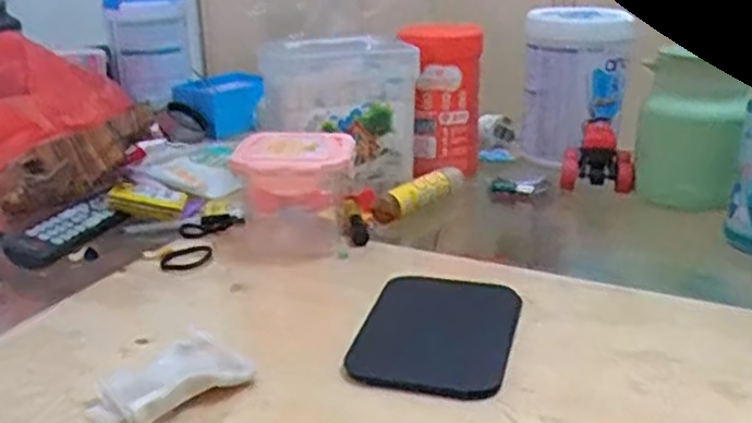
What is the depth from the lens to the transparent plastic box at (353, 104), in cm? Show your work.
Edges: (257, 116), (414, 115)
Physical span parallel to the image plane ≈ 17.8 cm
Apparent span = √((414 − 257)² + (116 − 115)²) = 157 px
Focal length ≈ 770 px
Distance = focal length × physical span ÷ apparent span = 770 × 17.8 ÷ 157 = 87.3 cm
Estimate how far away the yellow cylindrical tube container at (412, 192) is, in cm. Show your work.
Edges: (372, 214), (462, 173)
Physical span parallel to the image plane ≈ 10.9 cm
Apparent span = √((462 − 372)² + (214 − 173)²) = 99 px
Distance = focal length × physical span ÷ apparent span = 770 × 10.9 ÷ 99 = 84.8 cm
